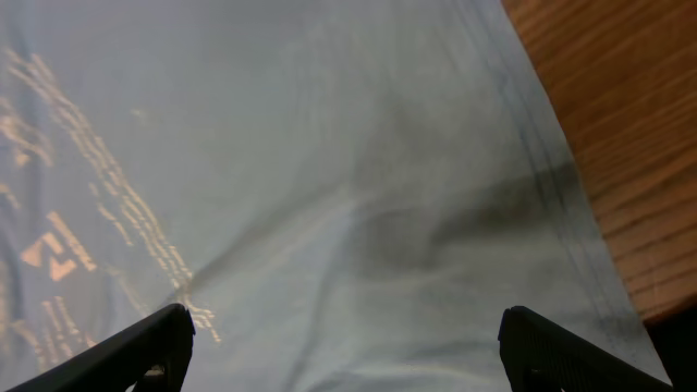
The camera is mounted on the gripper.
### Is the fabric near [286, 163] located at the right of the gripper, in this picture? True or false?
false

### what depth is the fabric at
I'd estimate 203 millimetres.

